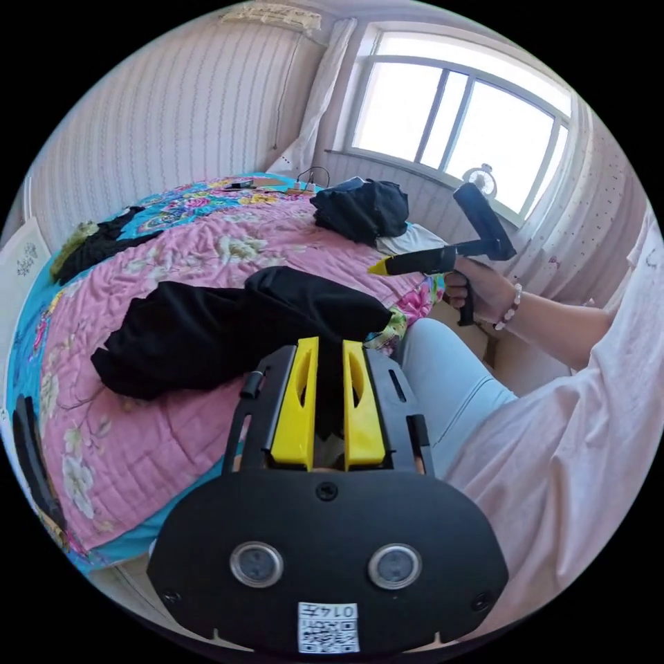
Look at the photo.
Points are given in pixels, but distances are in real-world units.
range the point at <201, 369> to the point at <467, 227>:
202.4 cm
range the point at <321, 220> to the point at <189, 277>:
59.8 cm
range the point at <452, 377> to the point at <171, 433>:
53.6 cm
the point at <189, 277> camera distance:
45.5 cm
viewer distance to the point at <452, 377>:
35.6 cm
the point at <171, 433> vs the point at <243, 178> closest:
the point at <171, 433>
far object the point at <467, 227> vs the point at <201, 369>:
the point at <467, 227>
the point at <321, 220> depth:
77.8 cm
